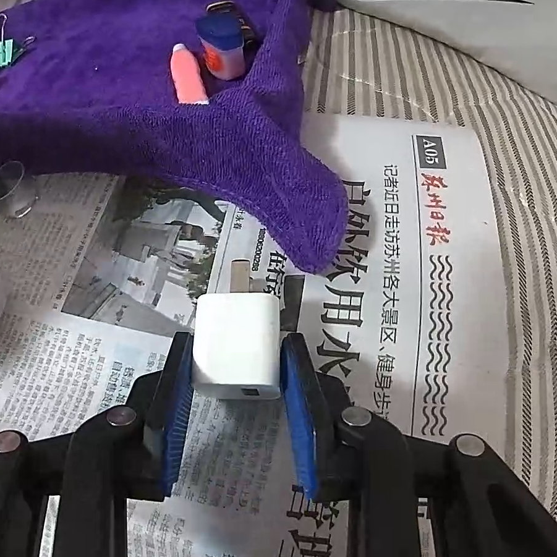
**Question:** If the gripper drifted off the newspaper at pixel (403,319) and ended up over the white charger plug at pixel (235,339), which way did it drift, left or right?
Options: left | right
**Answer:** left

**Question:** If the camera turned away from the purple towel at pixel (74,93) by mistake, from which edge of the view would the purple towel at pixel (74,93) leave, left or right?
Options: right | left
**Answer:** left

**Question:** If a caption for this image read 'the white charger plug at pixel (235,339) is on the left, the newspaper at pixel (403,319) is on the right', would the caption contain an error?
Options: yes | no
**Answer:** no

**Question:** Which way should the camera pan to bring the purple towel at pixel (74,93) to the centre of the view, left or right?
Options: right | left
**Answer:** left

